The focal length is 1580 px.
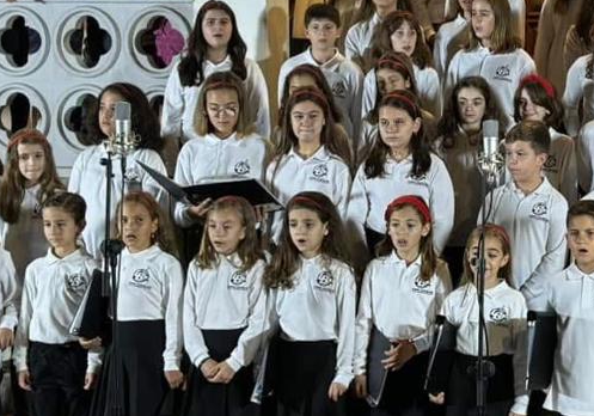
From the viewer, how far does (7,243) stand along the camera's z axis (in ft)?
25.8

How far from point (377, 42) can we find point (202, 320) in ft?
6.09

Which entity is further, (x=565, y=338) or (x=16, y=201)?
(x=16, y=201)

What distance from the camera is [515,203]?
22.9 ft

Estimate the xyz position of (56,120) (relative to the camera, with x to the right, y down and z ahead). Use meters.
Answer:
(-1.29, -0.48, 8.70)

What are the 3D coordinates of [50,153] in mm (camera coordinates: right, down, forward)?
(-1198, -270, 7880)

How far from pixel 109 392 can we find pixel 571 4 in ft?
10.6

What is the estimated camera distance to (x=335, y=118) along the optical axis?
24.7 feet

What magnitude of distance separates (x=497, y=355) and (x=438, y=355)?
247mm

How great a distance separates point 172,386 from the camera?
7.02m

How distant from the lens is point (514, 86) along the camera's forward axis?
778 centimetres

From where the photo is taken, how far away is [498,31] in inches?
308

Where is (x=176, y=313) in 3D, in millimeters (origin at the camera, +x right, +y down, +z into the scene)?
(-523, 459, 7043)

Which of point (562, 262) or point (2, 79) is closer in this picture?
point (562, 262)

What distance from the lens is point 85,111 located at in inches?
338

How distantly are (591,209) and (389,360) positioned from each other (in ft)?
3.41

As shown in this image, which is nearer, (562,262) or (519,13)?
(562,262)

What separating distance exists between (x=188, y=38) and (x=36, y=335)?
180 cm

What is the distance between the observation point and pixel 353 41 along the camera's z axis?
8439mm

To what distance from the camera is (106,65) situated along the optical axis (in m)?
8.57

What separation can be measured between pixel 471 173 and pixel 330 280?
3.33 feet
